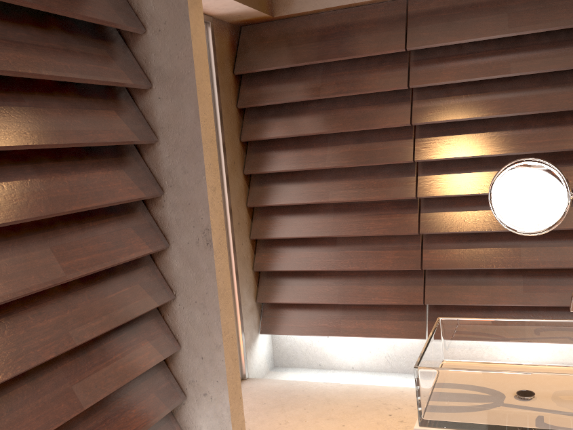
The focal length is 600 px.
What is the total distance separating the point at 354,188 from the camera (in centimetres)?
325

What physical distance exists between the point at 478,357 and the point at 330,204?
196 cm

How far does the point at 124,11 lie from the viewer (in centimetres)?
204

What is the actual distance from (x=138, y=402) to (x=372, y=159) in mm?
1739

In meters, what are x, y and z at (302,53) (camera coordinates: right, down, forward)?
(0.09, -0.88, 3.26)

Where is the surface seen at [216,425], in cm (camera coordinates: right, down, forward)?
(-25, 77, 221)

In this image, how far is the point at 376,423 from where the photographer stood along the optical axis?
2726mm

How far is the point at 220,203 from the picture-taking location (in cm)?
218

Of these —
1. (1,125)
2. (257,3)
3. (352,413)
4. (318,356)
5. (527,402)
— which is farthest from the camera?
(318,356)

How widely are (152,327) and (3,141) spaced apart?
89 cm

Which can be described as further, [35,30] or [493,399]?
[35,30]

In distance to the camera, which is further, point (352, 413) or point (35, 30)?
point (352, 413)

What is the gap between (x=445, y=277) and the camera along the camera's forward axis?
10.4 ft

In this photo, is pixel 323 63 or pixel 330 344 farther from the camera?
pixel 330 344

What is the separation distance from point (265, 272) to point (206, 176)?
5.17 feet

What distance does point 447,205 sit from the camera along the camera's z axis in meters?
3.12

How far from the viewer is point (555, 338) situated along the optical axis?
1409mm

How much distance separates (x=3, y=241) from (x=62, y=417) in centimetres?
51

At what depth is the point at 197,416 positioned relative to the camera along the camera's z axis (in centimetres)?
224

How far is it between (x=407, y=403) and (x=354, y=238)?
92 cm

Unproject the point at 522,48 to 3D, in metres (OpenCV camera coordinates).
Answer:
(1.15, -0.81, 2.87)

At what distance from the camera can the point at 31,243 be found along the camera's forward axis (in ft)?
5.49

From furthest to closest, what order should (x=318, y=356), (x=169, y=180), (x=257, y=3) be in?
(x=318, y=356)
(x=257, y=3)
(x=169, y=180)
